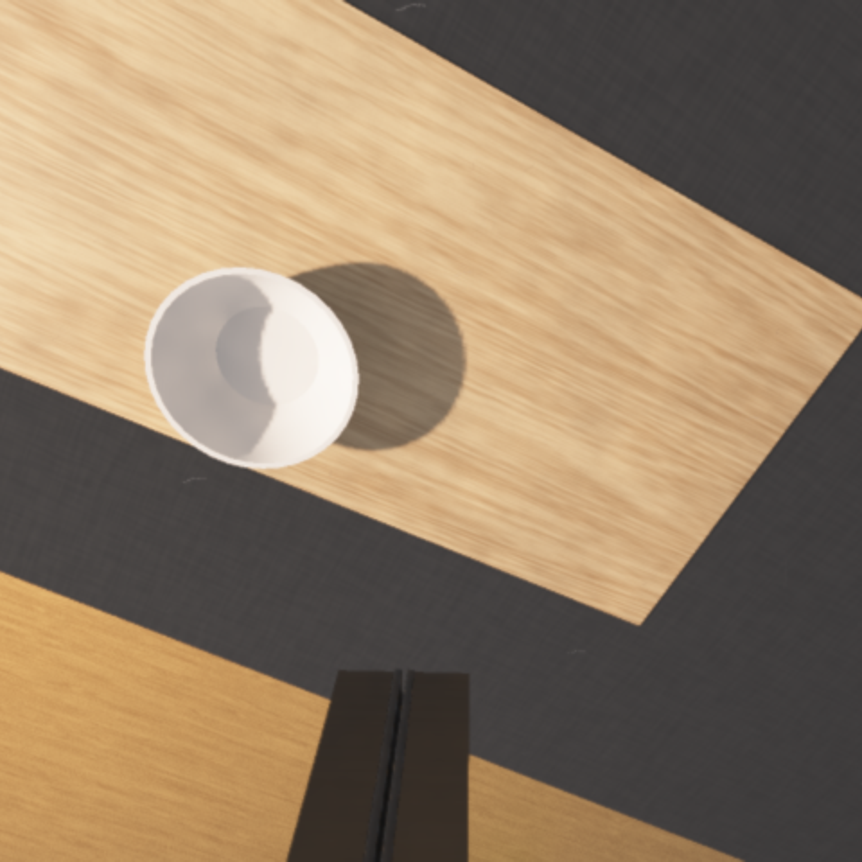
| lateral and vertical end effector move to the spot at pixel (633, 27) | right 8.9 cm, then up 15.4 cm |
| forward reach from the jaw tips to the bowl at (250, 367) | 27.1 cm |
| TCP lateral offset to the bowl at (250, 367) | left 11.8 cm |
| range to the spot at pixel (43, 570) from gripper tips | 42.1 cm |
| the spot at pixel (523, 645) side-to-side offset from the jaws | right 4.9 cm |
